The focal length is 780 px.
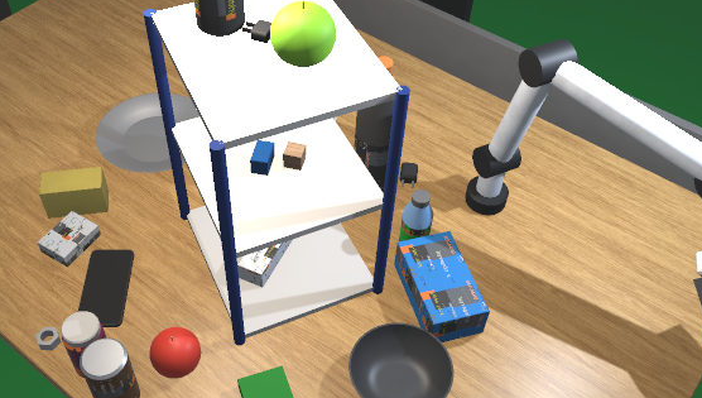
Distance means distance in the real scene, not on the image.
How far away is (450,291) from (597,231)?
0.349m

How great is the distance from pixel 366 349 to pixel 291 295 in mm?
162

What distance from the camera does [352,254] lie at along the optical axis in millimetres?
1343

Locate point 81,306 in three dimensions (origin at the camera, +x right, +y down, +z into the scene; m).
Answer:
(-0.442, 0.176, 1.250)

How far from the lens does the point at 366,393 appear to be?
116.7cm

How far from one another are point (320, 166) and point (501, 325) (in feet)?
1.314

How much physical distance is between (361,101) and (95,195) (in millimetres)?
620

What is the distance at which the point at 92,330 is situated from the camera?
1.109m

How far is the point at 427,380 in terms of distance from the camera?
1197 millimetres

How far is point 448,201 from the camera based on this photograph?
1450 mm

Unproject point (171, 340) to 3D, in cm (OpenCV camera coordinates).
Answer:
(-26.9, 21.1, 114.6)

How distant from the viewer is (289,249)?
1.343 meters

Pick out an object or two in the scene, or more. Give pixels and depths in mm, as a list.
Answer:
- block (261,157): 1148 mm
- phone (107,284): 1280 mm
- nut (46,334): 1213 mm
- box (441,287): 1243 mm

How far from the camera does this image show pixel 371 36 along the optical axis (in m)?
1.771

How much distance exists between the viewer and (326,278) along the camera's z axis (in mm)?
1307
